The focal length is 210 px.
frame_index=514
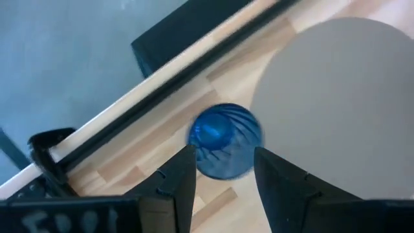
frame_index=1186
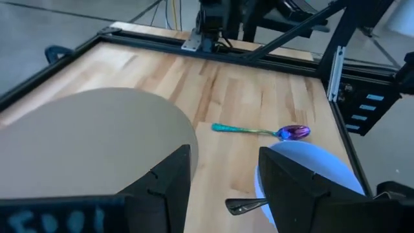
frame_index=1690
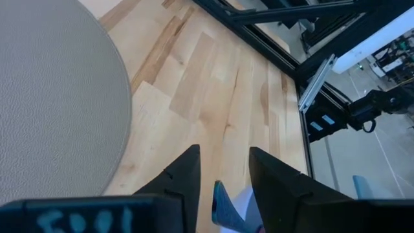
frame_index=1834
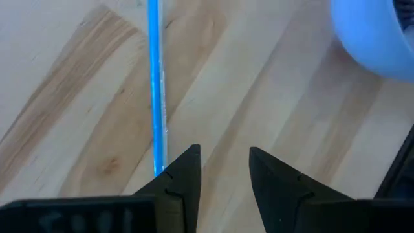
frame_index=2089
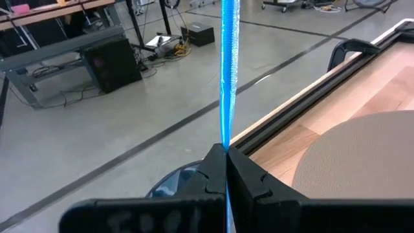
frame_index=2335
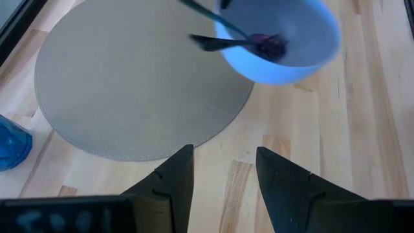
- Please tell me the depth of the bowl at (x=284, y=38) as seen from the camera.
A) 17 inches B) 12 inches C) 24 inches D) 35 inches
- B
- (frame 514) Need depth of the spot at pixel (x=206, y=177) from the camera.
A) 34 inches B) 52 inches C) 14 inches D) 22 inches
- C
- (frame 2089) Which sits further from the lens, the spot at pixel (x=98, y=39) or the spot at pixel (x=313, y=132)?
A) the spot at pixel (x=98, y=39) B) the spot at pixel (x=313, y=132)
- A
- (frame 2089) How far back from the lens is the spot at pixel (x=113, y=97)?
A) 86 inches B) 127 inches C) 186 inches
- A
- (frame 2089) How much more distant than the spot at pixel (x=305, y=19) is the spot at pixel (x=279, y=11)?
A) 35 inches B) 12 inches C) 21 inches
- C
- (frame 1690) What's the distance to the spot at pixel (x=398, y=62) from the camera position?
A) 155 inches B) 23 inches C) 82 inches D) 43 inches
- A
